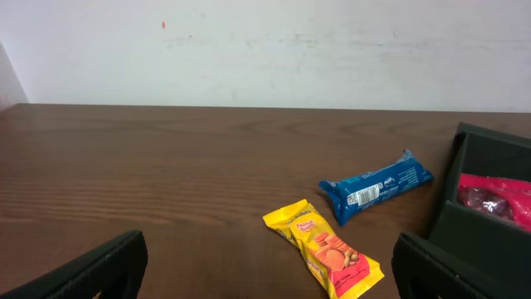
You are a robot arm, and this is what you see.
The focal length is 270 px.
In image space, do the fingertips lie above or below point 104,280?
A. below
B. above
B
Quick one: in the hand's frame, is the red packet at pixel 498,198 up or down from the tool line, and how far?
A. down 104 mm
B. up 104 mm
A
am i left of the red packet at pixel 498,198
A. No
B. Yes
B
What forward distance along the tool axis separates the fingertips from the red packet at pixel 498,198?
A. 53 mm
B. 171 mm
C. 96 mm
B
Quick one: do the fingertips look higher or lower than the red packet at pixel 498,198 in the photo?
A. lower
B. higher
A
